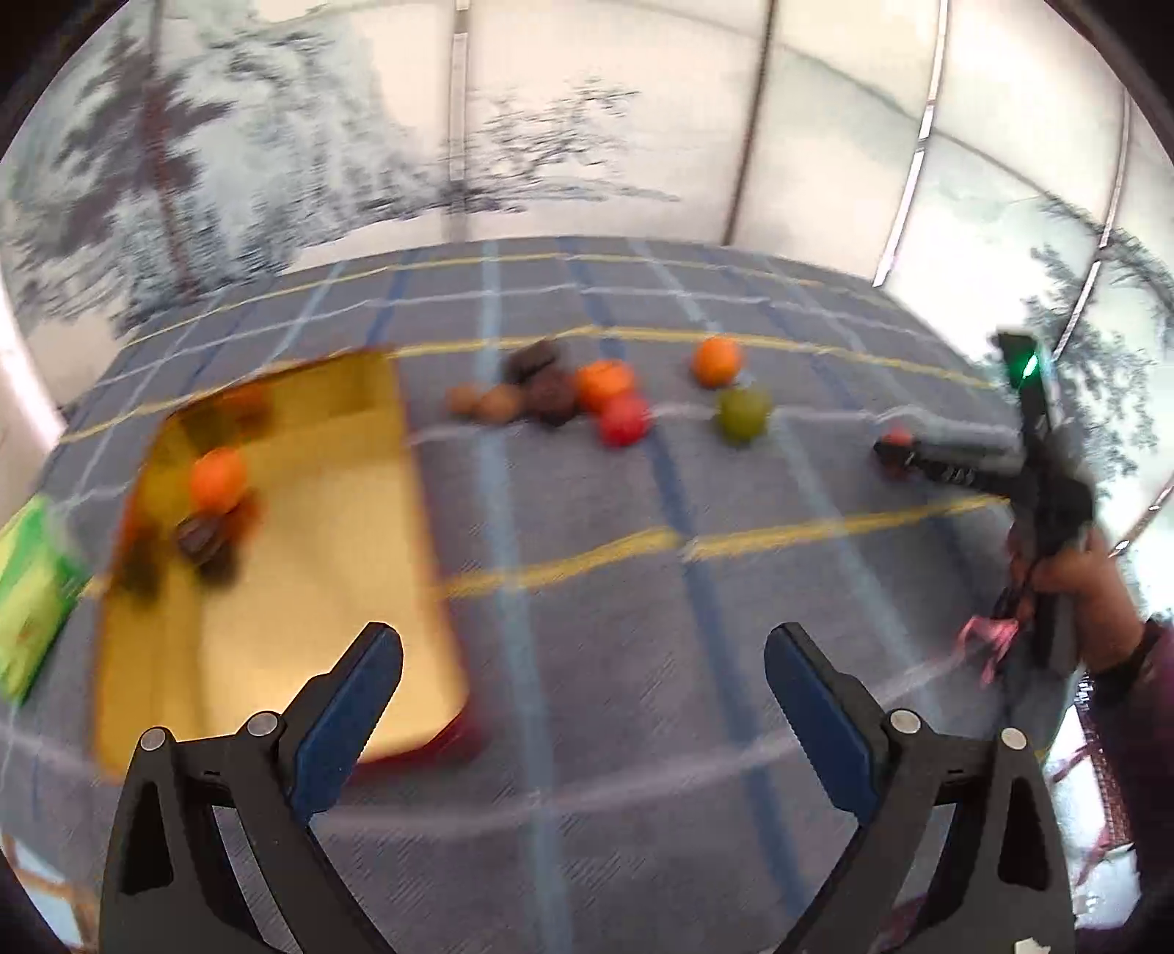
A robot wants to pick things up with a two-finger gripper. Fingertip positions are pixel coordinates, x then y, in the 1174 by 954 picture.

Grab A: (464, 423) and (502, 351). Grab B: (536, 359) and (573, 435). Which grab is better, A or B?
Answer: B

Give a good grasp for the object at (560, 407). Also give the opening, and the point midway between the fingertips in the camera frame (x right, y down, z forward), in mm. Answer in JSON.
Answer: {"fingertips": [[536, 434], [568, 363]], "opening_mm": 84, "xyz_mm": [-20, -69, 297]}

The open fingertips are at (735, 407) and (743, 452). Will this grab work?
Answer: Yes

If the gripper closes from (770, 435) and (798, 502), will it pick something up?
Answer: No

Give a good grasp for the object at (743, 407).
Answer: [[698, 412], [775, 444]]

